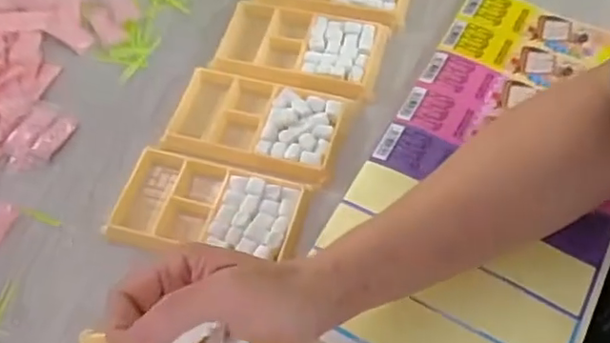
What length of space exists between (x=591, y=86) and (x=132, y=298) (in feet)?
0.910

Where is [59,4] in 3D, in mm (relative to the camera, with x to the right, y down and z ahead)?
(-219, -149, 529)

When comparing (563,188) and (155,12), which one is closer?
(563,188)

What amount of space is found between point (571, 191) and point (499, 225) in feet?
0.155

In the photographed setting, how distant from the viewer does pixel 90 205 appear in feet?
1.441

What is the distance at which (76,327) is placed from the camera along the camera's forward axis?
1.288ft

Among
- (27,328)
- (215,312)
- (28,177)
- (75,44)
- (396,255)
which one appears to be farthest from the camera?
(75,44)

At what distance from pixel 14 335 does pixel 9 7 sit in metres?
0.295

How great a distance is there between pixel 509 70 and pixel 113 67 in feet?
1.074

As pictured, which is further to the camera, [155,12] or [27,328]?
[155,12]

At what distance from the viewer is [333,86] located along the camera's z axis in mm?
466

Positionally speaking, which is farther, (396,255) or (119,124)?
(119,124)

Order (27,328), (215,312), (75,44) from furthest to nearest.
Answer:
(75,44), (27,328), (215,312)

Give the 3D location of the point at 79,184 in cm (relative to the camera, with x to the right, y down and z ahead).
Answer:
(-17.1, 1.0, 44.8)

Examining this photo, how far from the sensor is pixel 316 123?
1.471 ft

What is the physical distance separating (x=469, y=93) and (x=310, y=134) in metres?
0.129

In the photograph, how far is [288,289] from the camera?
303 millimetres

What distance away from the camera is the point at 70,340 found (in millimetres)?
388

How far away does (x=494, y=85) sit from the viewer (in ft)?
1.523

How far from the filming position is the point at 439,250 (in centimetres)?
33.6

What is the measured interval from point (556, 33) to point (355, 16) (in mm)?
168

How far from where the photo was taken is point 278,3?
1.706 feet

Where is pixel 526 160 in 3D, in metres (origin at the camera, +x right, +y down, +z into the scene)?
(0.125, -0.006, 0.334)
